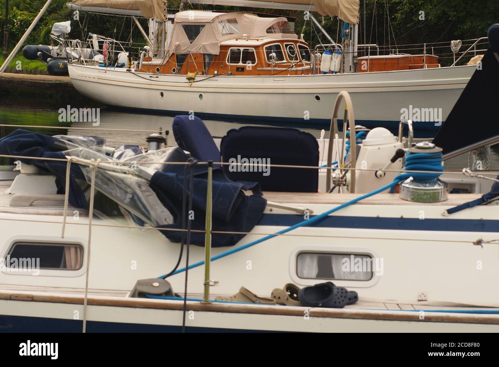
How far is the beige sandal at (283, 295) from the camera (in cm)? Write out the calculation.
Edge pixels: (271, 294), (298, 294)
Real span ≈ 19.7 cm
Span in the image = 298 - 271 = 27 px
Focal length ≈ 1240 px
Depth = focal length × real span / span in the image = 1240 × 19.7 / 27 = 904.7 cm
